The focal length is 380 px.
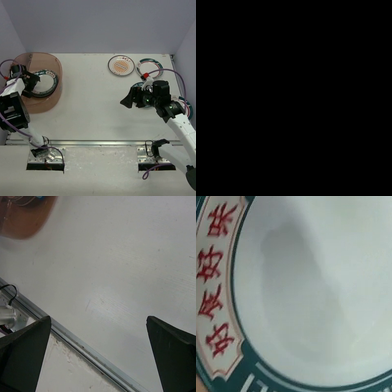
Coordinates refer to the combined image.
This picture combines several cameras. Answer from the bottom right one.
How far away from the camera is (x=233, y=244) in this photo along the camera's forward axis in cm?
15.7

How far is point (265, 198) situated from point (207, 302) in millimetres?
50

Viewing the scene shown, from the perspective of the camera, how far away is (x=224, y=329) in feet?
0.546

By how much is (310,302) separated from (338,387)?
50mm

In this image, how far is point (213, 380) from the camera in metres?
0.164

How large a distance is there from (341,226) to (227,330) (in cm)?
7.5

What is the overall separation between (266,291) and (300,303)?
2.2 centimetres

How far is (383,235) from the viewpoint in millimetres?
201

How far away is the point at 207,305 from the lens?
0.157 metres

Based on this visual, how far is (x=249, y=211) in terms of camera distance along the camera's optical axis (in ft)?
0.523

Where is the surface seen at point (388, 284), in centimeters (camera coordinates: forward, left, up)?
(21.5, -5.3, 0.5)

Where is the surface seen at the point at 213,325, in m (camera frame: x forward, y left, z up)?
(0.161, 0.034, -0.013)

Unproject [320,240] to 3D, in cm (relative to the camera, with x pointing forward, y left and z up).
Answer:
(18.7, -1.3, 2.6)

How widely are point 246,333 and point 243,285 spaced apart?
0.023 metres

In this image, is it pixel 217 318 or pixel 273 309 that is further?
pixel 273 309

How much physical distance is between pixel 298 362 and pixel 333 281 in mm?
45

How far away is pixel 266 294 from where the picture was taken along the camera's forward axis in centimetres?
18.1

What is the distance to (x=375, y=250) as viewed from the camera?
0.665 feet

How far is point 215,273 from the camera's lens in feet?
0.510
